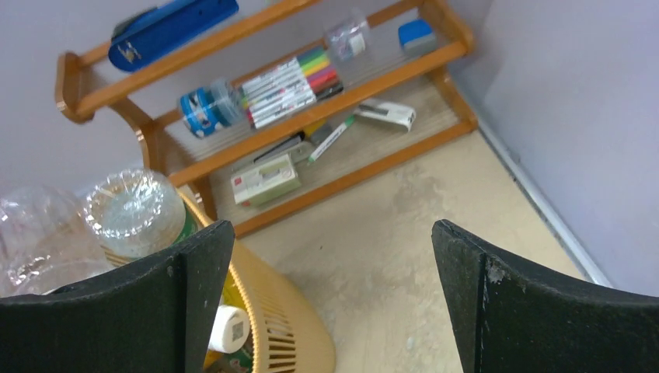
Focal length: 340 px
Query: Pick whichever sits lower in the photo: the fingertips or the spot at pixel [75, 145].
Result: The fingertips
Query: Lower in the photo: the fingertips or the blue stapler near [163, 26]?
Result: The fingertips
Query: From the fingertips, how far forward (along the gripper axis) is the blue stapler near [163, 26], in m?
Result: 0.294 m
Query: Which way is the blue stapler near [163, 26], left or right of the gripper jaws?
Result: Left
